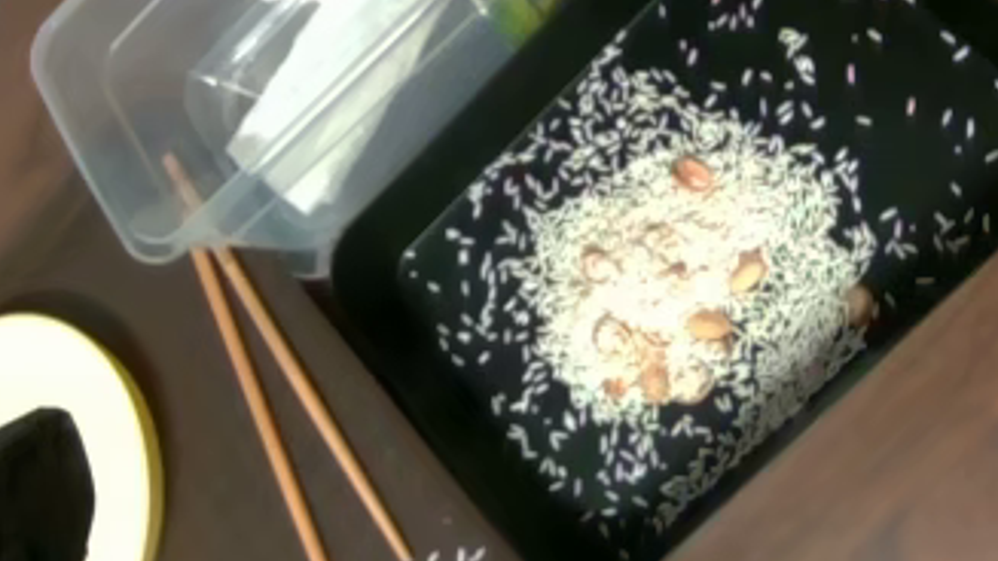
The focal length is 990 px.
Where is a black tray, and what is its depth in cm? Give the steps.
Pixel: (962, 83)
Edge pixels: (530, 43), (860, 373)
Apparent size = √((860 - 530)² + (373 - 43)²) = 467 px
True size ≈ 19.1 cm
Depth = focal length × true size / apparent size = 990 × 19.1 / 467 = 40.5 cm
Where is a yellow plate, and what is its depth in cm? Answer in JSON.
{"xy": [19, 361], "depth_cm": 51.4}
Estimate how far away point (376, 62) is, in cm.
39.1
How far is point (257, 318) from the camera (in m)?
0.48
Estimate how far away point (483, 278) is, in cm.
44.1
